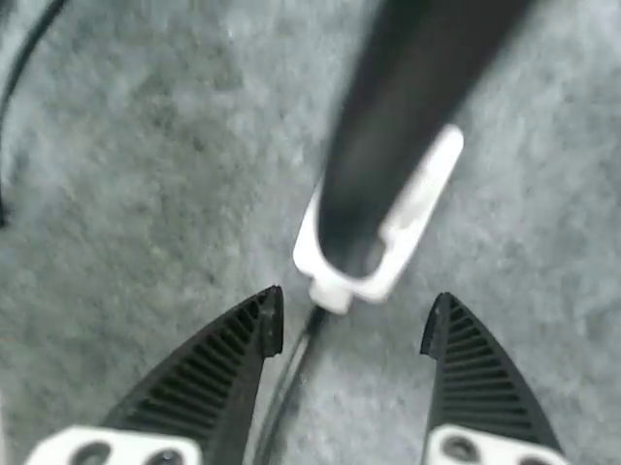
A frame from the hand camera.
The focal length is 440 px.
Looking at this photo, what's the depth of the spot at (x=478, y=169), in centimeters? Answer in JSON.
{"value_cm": 13}
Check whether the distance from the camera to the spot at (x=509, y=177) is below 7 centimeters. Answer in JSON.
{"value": false}
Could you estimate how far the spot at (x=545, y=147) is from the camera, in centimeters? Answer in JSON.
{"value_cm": 12}
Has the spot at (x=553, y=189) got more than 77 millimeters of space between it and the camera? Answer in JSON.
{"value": true}
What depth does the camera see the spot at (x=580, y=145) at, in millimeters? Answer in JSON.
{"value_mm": 124}
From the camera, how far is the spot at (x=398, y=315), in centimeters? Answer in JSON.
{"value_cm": 13}
